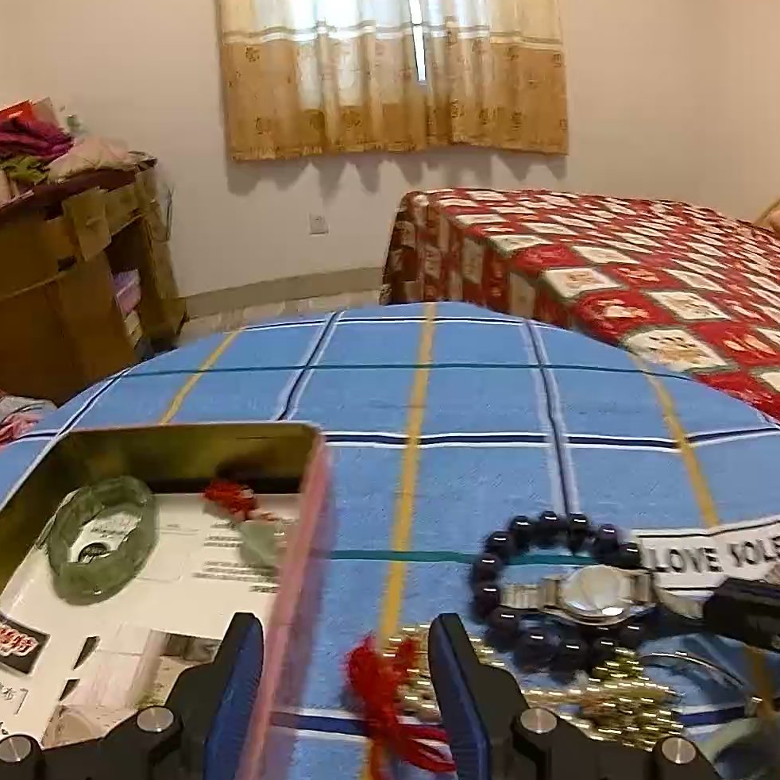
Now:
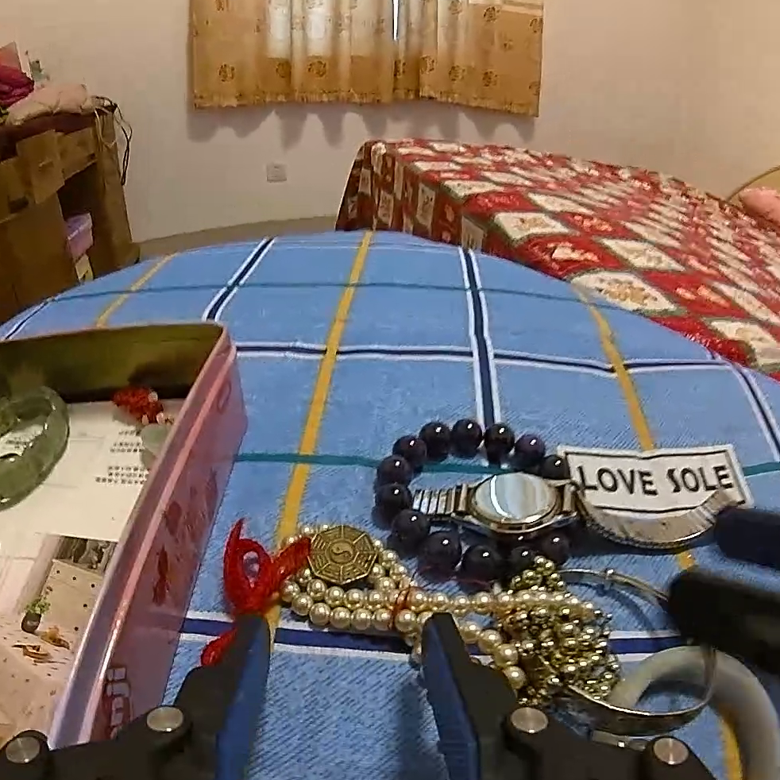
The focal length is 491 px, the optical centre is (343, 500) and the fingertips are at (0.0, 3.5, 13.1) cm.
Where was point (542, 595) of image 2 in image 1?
[625, 682]
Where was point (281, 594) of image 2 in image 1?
[392, 692]
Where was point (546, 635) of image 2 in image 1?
[630, 720]
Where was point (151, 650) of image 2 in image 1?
[277, 752]
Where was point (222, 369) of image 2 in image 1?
[321, 474]
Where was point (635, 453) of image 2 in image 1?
[700, 531]
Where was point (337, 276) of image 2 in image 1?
[408, 357]
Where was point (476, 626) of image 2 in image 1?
[567, 715]
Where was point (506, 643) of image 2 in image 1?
[595, 731]
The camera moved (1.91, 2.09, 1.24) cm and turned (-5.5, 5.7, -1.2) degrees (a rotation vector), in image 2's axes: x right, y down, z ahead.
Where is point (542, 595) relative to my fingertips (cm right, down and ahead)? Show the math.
In image 1: (625, 682)
Lens distortion: too large to triangulate
Depth ~ 14.1 cm
Right of the camera ~ 6.1 cm
Down from the camera ~ 2.9 cm
From the fingertips = (right, down, depth) - fingertips = (6.1, 2.9, 14.1) - (0.0, 3.5, 13.1) = (6.1, -0.6, 1.0) cm
Between the fingers? no
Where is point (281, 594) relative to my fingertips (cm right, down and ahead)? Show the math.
In image 1: (392, 692)
Lens distortion: small
Without the rotation = (392, 692) rotated by (5.5, -5.7, 1.2) degrees = (339, 639)
Parallax in x = 339 - 281 = 58 px
Pixels from centre = 339 - 343 = -4 px
Depth = (focal length * move right - pixels from centre * move ahead) / parallax = (491 * 1.91 - (-4) * 1.24) / 58 = (937.81 - (-4.96)) / 58 = 942.77 / 58 = 16.3 cm
Right of the camera = (x - centre x) * depth / focal length = (281 - 343) * 16.3 / 491 = -2.1 cm
Down from the camera = (y - centre y) * depth / focal length = (594 - 500) * 16.3 / 491 = 3.1 cm
From the fingertips = (right, down, depth) - fingertips = (-2.1, 3.1, 16.3) - (0.0, 3.5, 13.1) = (-2.1, -0.4, 3.2) cm
Between the fingers? no
